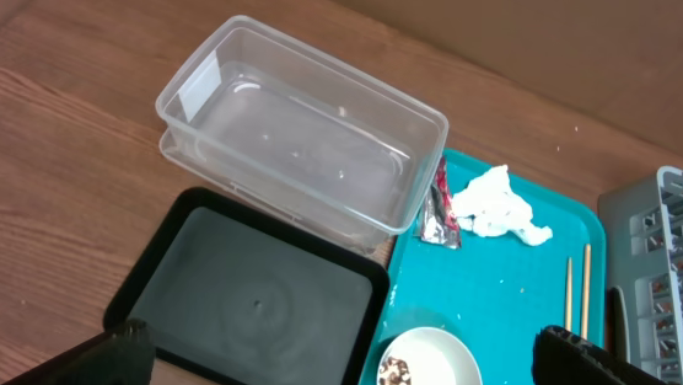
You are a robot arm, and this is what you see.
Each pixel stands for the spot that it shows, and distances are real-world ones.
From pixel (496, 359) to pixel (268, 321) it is 28.9 centimeters.
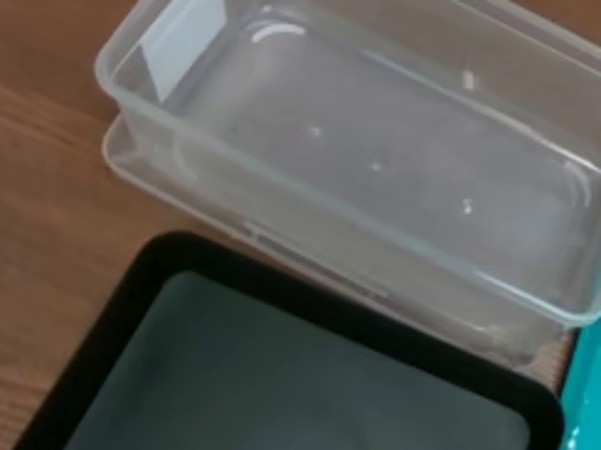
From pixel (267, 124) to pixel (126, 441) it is 22.7 centimeters.
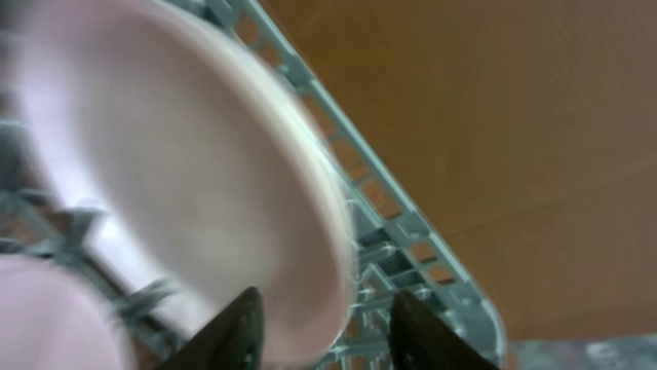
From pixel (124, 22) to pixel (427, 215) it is 45.6 centimeters.
